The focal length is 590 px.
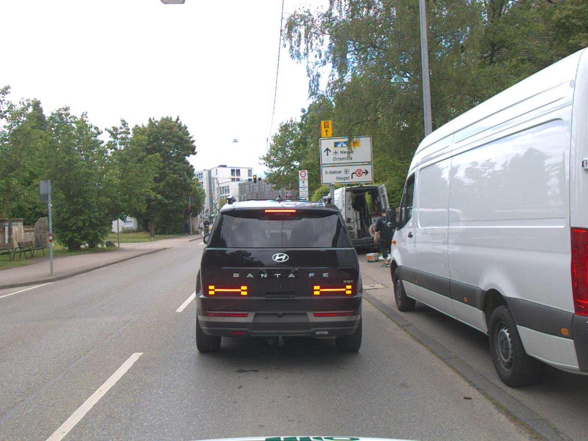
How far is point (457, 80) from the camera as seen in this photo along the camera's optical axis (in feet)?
60.5

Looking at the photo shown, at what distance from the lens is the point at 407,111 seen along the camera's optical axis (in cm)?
1988

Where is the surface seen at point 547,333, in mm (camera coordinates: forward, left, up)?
(4663, -1971, -839)

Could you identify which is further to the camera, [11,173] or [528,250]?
[11,173]

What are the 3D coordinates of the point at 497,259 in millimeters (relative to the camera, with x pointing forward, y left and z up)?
(5532, -1879, -345)

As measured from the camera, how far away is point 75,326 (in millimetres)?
8768

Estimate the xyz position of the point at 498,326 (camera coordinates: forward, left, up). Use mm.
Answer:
(5737, -1961, -970)

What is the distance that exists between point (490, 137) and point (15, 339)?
21.3ft

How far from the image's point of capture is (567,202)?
4.30 m

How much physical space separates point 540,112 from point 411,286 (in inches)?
184

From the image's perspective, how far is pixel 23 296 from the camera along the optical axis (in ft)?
45.3

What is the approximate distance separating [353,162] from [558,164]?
60.9 ft

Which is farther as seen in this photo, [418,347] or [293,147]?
[293,147]

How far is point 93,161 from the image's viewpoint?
105ft

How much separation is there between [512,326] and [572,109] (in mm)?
2046

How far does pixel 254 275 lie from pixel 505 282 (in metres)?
2.36

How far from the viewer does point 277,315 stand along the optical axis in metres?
6.00

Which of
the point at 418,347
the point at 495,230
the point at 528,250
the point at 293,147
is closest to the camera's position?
the point at 528,250

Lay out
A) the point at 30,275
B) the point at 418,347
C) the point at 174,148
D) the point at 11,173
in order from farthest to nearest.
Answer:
the point at 174,148 > the point at 11,173 > the point at 30,275 > the point at 418,347

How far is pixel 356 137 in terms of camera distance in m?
22.9

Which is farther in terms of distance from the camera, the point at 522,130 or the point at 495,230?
the point at 495,230

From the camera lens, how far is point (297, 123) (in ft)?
214

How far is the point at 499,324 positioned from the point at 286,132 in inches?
2279
